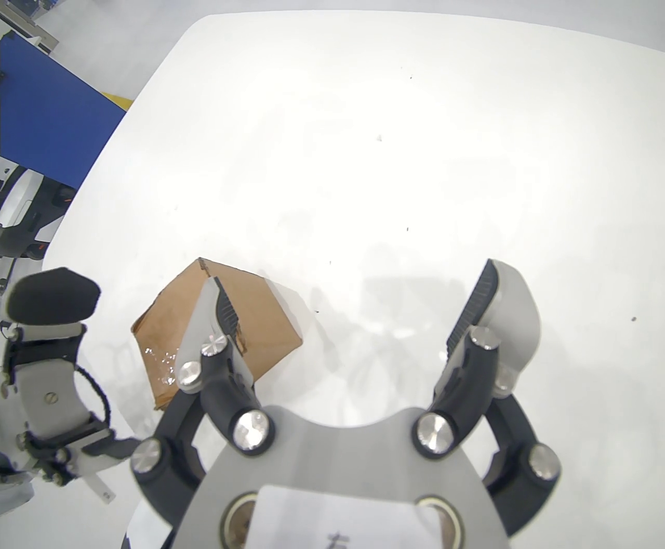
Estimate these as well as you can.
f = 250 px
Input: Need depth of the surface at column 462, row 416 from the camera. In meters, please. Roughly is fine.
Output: 0.06
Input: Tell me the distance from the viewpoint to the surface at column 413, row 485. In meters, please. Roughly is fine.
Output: 0.05
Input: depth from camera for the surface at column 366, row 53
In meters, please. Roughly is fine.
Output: 0.29
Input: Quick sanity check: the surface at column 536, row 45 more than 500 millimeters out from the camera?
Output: No
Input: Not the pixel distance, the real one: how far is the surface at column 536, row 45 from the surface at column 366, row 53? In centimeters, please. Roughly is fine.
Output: 18
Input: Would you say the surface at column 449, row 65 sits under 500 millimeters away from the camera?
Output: Yes
